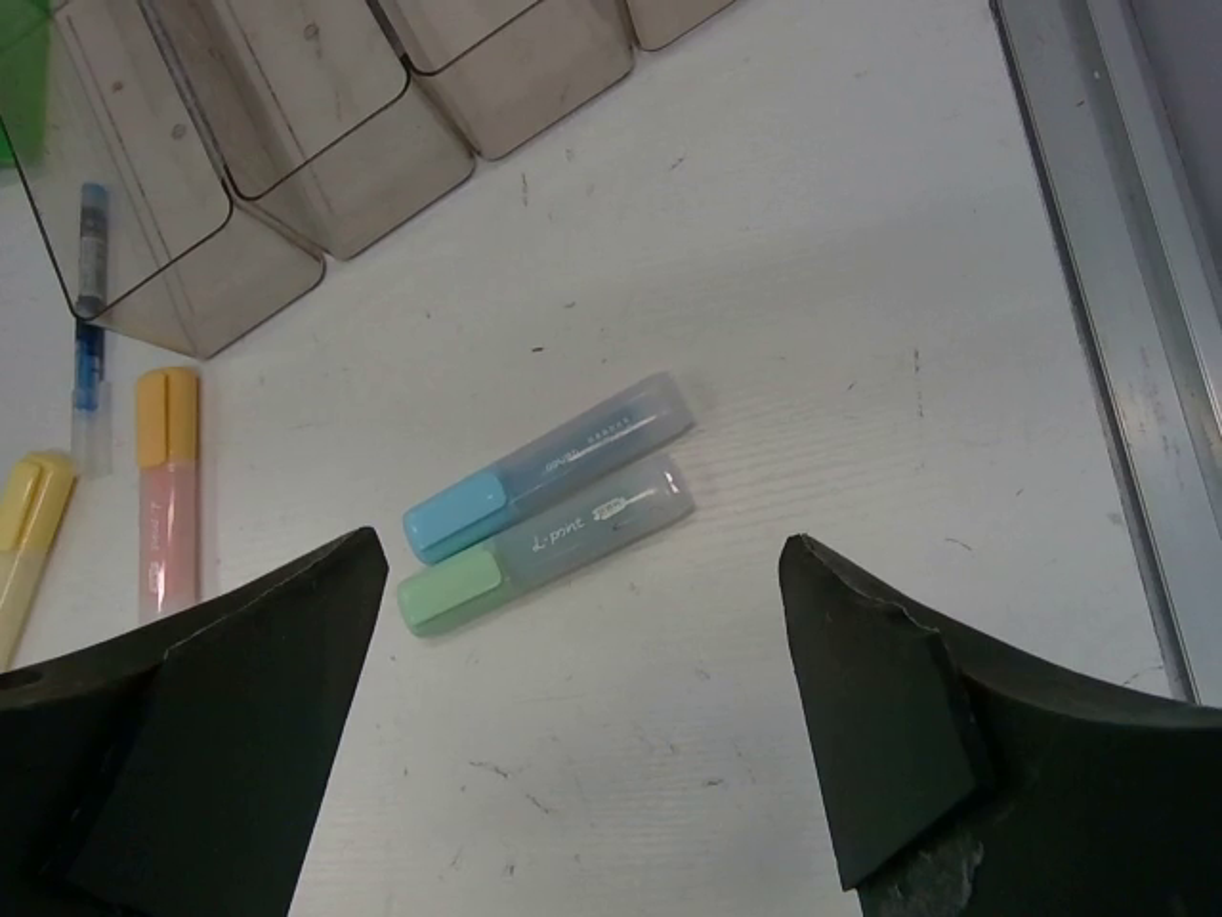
Sweeping the orange-capped pink highlighter at column 167, row 392 farther from the mint-green highlighter at column 638, row 501: fingers go on which side of the orange-capped pink highlighter at column 167, row 392, left or right, in the camera view?
[A] left
[B] right
B
After turning the image 90 degrees counterclockwise, is the orange-capped pink highlighter at column 167, row 392 below or above the mint-green highlighter at column 638, row 501?
[A] above
[B] below
B
